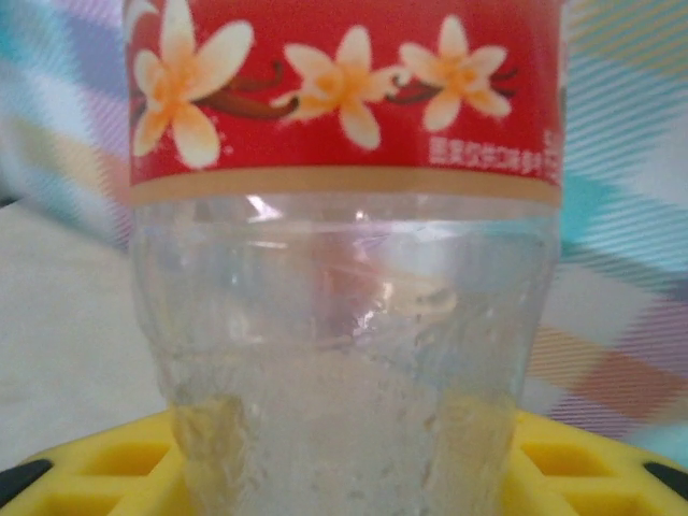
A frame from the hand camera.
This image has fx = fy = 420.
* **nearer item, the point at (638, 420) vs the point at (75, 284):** point at (638, 420)
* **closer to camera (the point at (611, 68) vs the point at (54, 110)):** point at (611, 68)
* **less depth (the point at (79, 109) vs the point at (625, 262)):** point at (625, 262)
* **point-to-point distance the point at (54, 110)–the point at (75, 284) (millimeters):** 248
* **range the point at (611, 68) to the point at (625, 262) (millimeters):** 179
